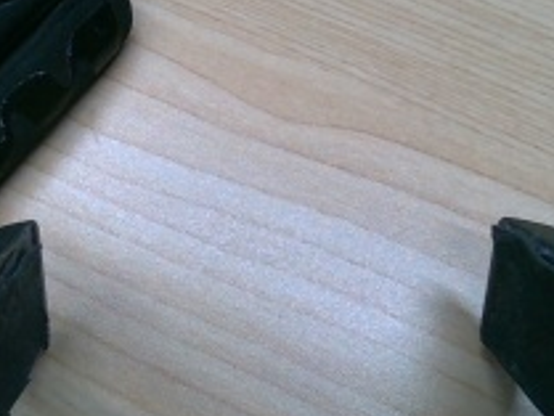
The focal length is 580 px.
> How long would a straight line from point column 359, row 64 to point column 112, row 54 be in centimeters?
5.8 cm.
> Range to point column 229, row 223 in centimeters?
11.5 cm.
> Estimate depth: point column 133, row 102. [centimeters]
12.8 cm.
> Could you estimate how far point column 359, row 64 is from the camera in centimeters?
14.1 cm.
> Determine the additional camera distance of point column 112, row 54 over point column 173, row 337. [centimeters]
2.9 cm.
